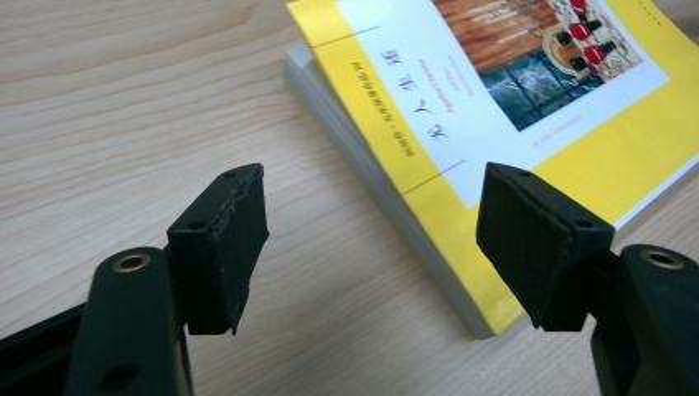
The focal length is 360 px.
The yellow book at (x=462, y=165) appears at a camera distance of 14.3 cm.
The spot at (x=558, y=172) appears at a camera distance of 15.3 cm.
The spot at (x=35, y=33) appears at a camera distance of 17.1 cm.
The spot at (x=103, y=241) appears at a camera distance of 13.2 cm.
